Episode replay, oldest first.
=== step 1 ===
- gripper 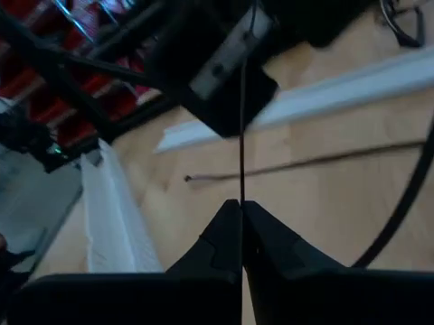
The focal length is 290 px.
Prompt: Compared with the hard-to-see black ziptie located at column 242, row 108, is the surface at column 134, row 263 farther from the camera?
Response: Yes.

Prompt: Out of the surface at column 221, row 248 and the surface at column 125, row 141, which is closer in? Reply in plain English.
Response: That would be the surface at column 221, row 248.

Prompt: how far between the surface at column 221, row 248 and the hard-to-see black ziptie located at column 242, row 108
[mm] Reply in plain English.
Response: approx 98mm

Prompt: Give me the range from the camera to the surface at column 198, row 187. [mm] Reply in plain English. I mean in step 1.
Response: The depth is 363mm.

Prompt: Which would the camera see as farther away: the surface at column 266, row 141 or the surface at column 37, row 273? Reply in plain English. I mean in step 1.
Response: The surface at column 37, row 273.

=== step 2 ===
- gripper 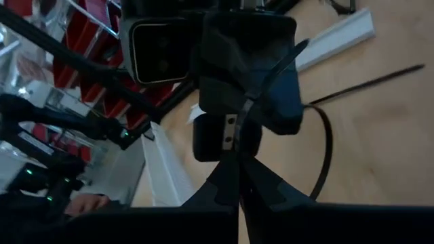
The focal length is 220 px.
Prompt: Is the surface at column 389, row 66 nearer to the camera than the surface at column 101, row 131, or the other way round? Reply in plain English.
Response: The closer one is the surface at column 389, row 66.

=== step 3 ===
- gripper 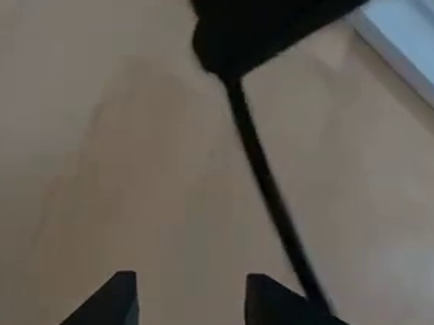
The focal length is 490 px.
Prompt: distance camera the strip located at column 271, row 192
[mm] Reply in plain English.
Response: About 200mm from the camera.

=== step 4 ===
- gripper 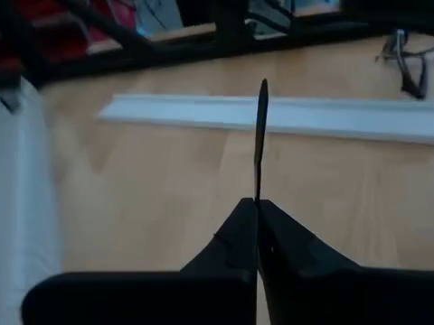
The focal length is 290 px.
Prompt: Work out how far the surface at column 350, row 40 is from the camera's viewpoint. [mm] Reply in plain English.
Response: Maybe 408mm.

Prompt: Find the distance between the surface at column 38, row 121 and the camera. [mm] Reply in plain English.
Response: Approximately 415mm.

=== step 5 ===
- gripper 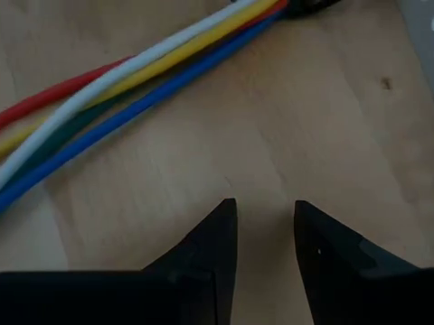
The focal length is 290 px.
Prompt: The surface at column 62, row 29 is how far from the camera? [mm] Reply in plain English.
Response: 134mm from the camera.

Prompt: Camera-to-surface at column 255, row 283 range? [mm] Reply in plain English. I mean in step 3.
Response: About 96mm from the camera.

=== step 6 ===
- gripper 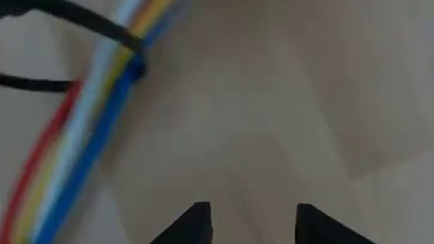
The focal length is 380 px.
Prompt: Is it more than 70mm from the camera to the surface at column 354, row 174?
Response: Yes.

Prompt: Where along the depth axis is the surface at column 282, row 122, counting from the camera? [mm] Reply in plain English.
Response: The depth is 148mm.

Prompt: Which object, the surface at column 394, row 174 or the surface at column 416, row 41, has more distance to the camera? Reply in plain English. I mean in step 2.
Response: Looks like the surface at column 416, row 41.

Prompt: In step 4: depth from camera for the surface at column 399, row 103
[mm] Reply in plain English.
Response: The camera is 273mm from the surface at column 399, row 103.

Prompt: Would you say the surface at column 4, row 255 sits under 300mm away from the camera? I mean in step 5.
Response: Yes.

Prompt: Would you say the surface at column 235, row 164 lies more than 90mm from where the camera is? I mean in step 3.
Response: Yes.

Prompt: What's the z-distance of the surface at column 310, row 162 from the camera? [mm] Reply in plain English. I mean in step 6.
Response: Depth: 146mm.

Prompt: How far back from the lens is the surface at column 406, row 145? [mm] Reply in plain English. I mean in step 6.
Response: The surface at column 406, row 145 sits about 144mm away.

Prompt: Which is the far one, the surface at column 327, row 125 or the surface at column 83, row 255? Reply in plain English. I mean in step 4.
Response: The surface at column 327, row 125 is deeper.

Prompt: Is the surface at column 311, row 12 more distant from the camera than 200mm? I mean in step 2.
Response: Yes.

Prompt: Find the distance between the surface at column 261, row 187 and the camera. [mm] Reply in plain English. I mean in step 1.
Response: Its depth is about 300mm.

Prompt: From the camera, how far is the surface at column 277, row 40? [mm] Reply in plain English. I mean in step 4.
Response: The camera is 431mm from the surface at column 277, row 40.

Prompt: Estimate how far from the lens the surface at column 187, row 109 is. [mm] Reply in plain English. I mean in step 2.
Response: It's about 599mm away.

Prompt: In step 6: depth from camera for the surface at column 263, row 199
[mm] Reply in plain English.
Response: Approximately 145mm.

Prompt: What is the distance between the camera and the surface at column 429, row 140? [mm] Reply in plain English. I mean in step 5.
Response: It's about 119mm away.

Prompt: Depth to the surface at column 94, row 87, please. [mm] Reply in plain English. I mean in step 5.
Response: The depth is 115mm.

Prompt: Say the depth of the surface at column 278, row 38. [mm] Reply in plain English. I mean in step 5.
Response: About 130mm from the camera.

